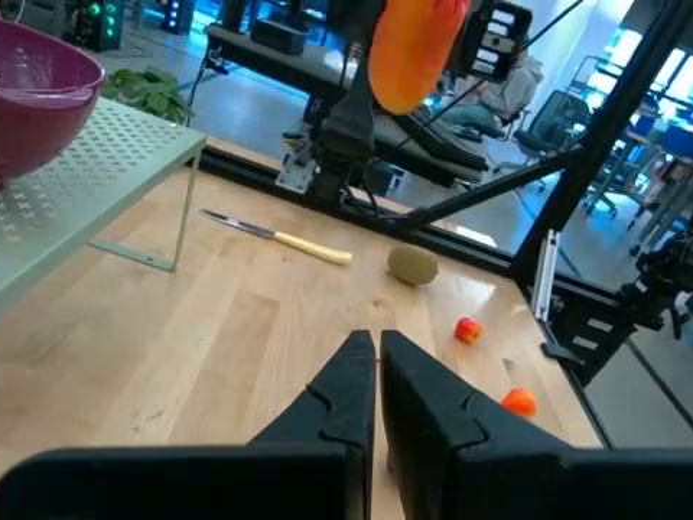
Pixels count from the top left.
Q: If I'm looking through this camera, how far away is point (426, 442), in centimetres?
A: 7.0 centimetres.
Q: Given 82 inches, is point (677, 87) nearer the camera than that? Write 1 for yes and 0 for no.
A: 0
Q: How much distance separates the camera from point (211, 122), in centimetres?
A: 326.4 centimetres.
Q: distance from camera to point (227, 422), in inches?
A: 14.0 inches.
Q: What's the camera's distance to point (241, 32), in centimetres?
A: 120.4 centimetres.
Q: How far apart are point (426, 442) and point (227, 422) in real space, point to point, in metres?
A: 0.320 metres.
